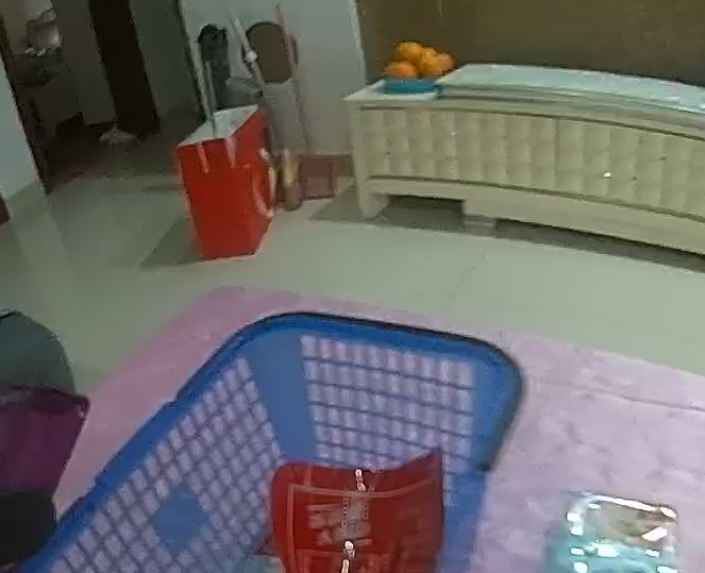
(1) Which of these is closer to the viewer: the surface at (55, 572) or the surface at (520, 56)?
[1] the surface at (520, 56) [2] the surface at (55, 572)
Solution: [2]
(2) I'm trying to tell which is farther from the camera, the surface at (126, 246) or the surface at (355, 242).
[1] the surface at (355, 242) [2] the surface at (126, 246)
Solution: [2]
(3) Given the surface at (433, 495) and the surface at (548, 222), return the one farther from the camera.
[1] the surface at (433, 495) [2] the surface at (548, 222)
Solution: [2]
